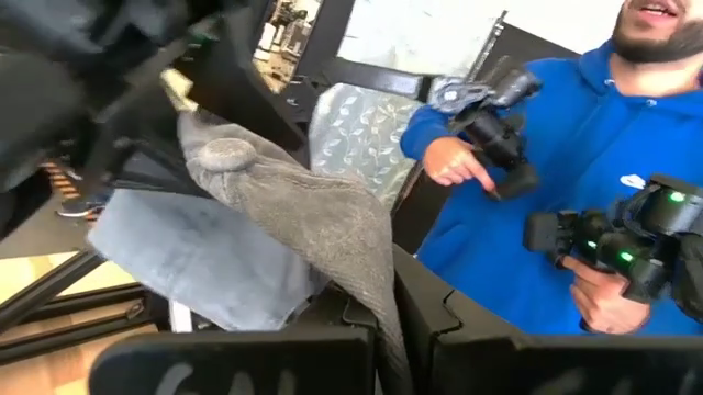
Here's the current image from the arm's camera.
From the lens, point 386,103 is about 2.308 m away.
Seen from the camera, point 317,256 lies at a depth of 0.083 m.
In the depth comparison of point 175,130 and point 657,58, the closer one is point 175,130.
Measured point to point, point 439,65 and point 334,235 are 2.207 m apart.
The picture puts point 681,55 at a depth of 0.560 m.
